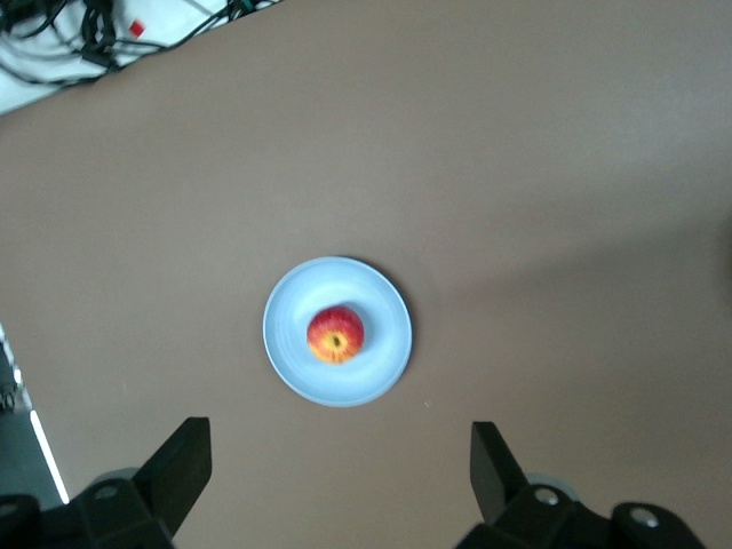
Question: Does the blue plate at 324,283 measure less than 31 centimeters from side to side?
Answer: Yes

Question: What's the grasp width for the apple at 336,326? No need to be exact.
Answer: The apple at 336,326: about 7 centimeters.

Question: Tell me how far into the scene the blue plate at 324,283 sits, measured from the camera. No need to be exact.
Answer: The blue plate at 324,283 sits about 60 centimeters away.

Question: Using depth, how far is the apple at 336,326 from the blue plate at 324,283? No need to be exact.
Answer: Roughly 8 centimeters.

